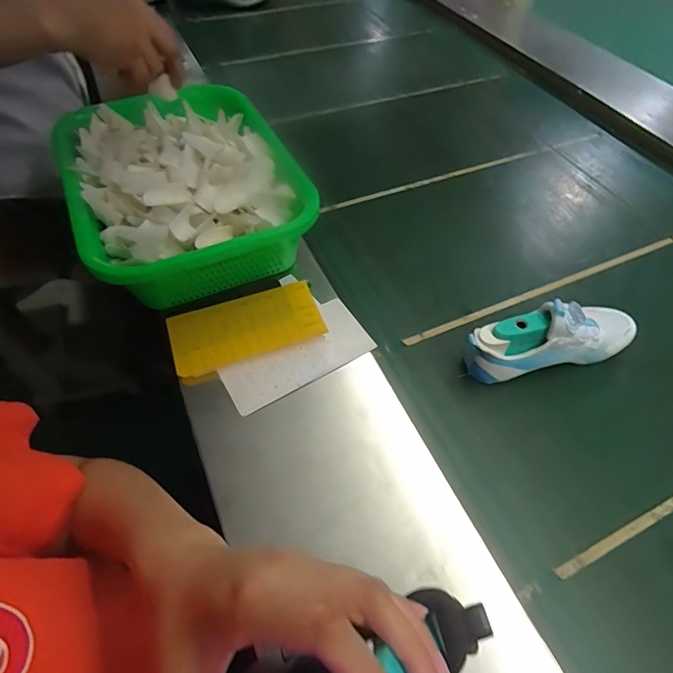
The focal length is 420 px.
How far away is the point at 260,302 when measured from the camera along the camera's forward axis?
57.1 centimetres

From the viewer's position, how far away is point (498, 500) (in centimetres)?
49.8

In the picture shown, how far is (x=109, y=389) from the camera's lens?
1.258 meters

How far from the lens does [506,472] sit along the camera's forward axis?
1.664 ft

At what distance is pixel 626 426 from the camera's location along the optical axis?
524 mm

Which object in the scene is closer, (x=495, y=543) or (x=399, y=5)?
(x=495, y=543)

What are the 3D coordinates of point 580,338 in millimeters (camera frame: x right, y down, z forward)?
(305, 2, 519)

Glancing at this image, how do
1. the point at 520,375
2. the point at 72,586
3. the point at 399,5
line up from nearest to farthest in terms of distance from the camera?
the point at 72,586 → the point at 520,375 → the point at 399,5

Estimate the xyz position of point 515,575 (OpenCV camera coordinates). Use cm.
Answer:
(20.0, 26.6, 46.4)

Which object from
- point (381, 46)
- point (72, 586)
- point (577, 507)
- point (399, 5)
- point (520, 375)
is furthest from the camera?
point (399, 5)

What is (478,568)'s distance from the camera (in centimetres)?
40.7

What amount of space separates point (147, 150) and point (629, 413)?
2.454 feet

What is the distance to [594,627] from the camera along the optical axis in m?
0.426

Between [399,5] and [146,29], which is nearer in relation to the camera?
[146,29]

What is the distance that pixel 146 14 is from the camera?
0.476 meters

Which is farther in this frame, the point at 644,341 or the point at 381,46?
the point at 381,46

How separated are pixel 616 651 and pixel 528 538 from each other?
0.391ft

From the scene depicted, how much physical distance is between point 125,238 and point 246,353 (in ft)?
0.645

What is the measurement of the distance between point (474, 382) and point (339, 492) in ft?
0.767

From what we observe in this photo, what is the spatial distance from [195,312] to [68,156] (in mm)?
298

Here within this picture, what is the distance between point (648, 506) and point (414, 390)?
0.288m

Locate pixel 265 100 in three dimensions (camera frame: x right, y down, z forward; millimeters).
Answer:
(-211, -703, 1238)

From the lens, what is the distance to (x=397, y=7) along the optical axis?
1.365m
